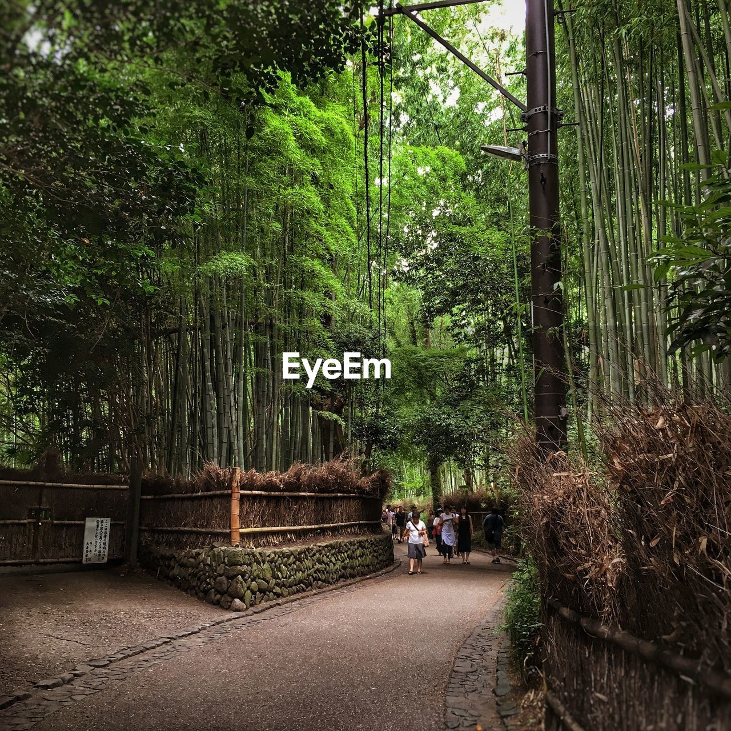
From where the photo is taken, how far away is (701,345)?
2395mm

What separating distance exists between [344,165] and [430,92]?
5064 mm

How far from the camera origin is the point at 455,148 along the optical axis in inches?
527

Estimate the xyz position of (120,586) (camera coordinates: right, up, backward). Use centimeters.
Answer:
(-281, -253, -733)

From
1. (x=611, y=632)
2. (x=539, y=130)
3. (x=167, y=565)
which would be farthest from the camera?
(x=167, y=565)

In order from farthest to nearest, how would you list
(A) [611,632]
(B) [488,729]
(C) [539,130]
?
1. (C) [539,130]
2. (B) [488,729]
3. (A) [611,632]

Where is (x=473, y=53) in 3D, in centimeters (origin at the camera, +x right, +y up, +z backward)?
(195, 563, -1154)

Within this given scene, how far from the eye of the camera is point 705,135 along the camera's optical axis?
3311mm

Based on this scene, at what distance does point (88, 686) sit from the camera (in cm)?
415

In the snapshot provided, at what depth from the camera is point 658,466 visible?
7.21 ft

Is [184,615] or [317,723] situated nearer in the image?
[317,723]

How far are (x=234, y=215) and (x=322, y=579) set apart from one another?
5.05 meters

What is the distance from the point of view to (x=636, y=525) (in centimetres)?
231

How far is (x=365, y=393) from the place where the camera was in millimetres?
12914

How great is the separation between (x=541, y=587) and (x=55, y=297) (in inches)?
258

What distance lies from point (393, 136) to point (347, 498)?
7.83 metres

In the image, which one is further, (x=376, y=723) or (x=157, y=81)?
(x=376, y=723)

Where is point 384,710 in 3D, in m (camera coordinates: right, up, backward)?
(0.11, -1.91, -3.54)

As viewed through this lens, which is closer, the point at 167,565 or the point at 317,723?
the point at 317,723

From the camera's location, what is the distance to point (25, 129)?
7.56 feet

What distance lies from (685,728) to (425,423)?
1076 centimetres

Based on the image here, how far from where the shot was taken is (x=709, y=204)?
212cm

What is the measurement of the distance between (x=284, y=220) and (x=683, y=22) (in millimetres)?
6538
